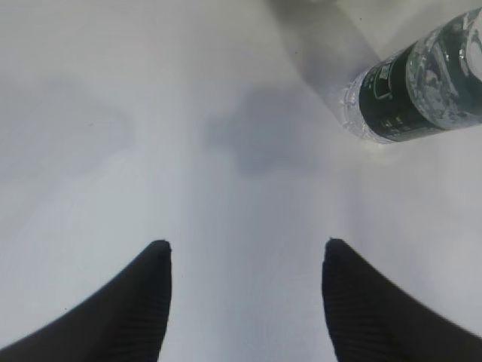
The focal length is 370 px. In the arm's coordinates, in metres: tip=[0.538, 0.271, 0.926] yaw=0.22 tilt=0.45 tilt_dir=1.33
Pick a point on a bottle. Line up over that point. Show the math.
Bottle: pixel (424, 92)
Spot straight below the gripper: (203, 221)
Error right in the picture ≈ 0.103 m
Error up in the picture ≈ 0.074 m
Picture right, in the arm's axes = (cos(yaw), sin(yaw)) = (cos(0.22), sin(0.22)) = (0.976, 0.218)
Picture up, in the arm's axes = (-sin(yaw), cos(yaw)) = (-0.218, 0.976)
Move = error right × picture right + error up × picture up = 0.103 × (0.976, 0.218) + 0.074 × (-0.218, 0.976) = (0.084, 0.095) m
Target = tip + move = (0.538, 0.271) + (0.084, 0.095) = (0.622, 0.366) m
Length of the move = √(0.084² + 0.095²) = 0.127 m
Lined up before the move (within 0.02 m)? 0.127 ≥ 0.02, so no
